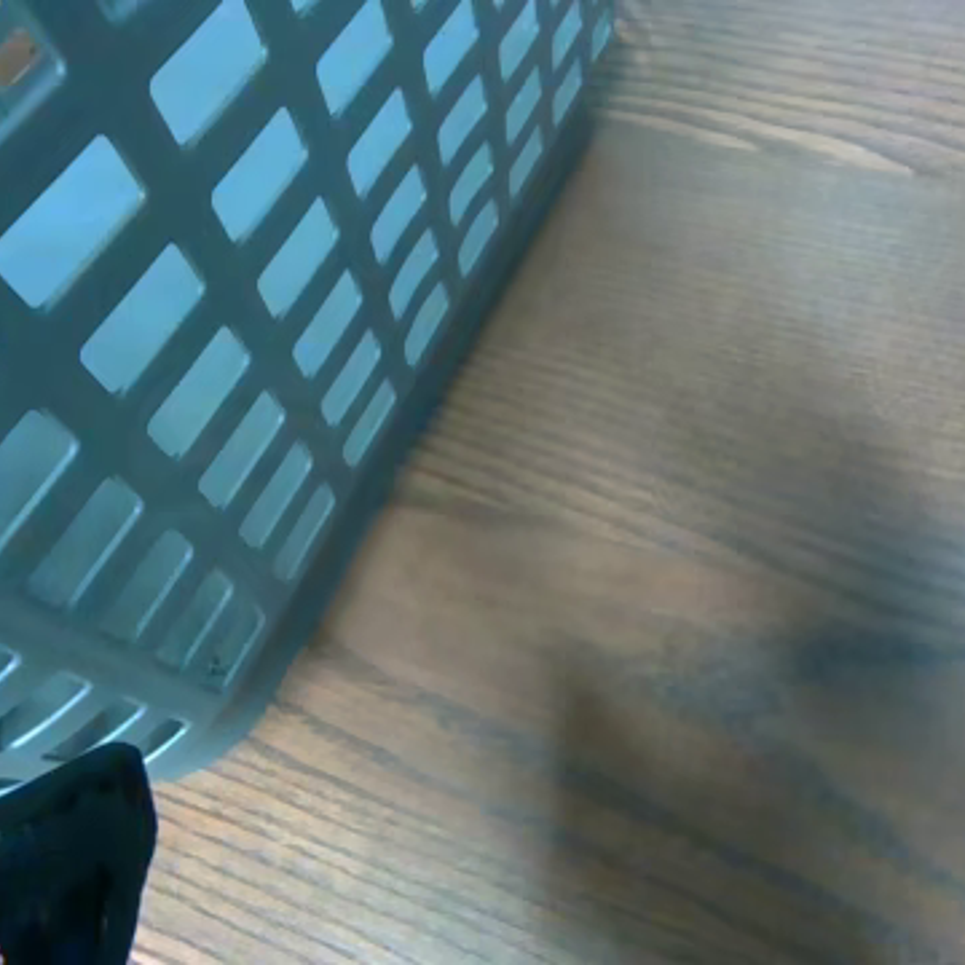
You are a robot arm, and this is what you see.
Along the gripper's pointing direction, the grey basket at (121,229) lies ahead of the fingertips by 0.068 m.
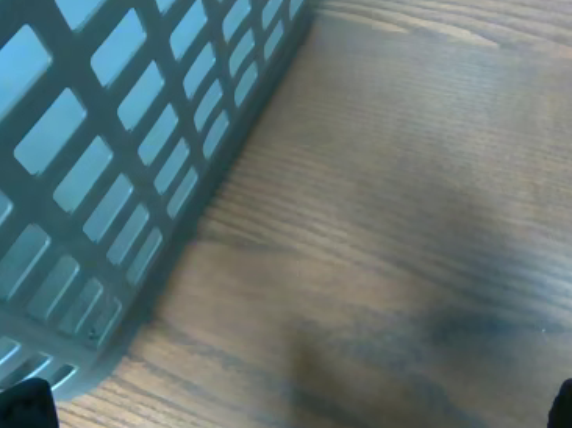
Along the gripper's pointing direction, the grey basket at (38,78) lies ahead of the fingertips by 0.068 m.
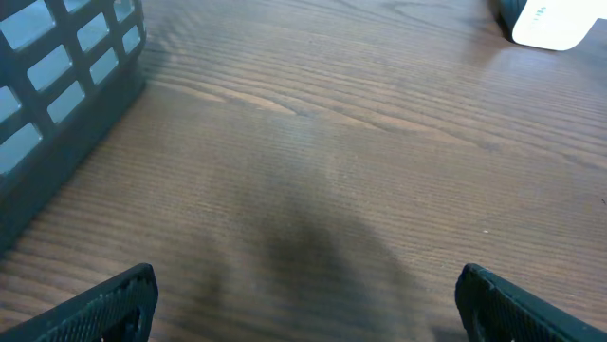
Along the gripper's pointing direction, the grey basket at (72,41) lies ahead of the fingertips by 0.101 m.
